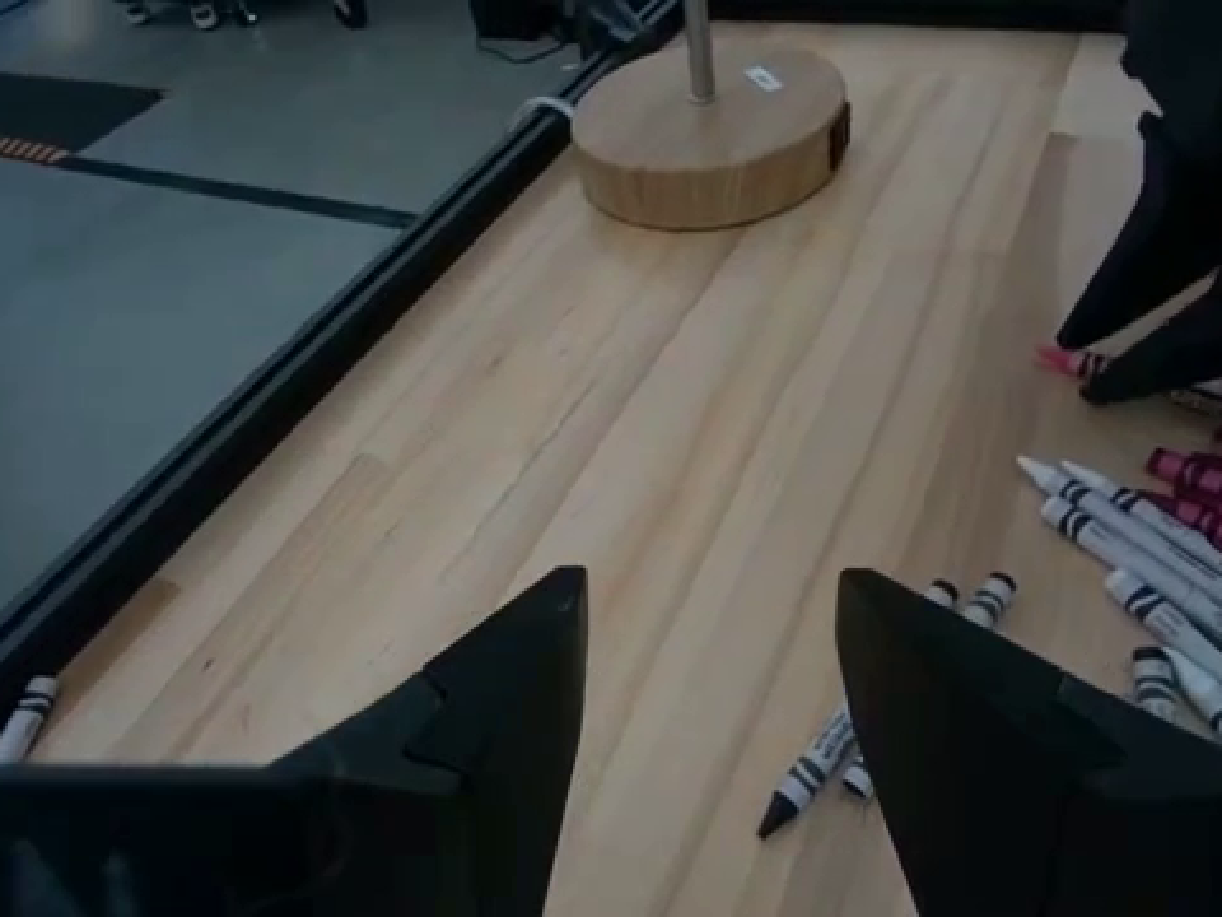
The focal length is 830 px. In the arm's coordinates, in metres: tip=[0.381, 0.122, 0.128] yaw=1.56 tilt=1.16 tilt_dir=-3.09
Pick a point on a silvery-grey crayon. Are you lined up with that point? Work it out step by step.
Silvery-grey crayon: pixel (8, 739)
Going straight down, the gripper lands: below the picture
Gap right in the picture ≈ -0.228 m
Gap up in the picture ≈ 0.058 m
Picture right, in the arm's axes = (cos(yaw), sin(yaw)) = (cos(1.56), sin(1.56)) = (0.011, 1.000)
Picture up, in the arm's axes = (-sin(yaw), cos(yaw)) = (-1.000, 0.011)
Move = gap right × picture right + gap up × picture up = -0.228 × (0.011, 1.000) + 0.058 × (-1.000, 0.011) = (-0.061, -0.227) m
Goal = tip + move = (0.381, 0.122) + (-0.061, -0.227) = (0.320, -0.105) m
Length of the move = √((-0.061)² + (-0.227)²) = 0.235 m
Lined up (within 0.02 m)? 0.235 ≥ 0.02, so no
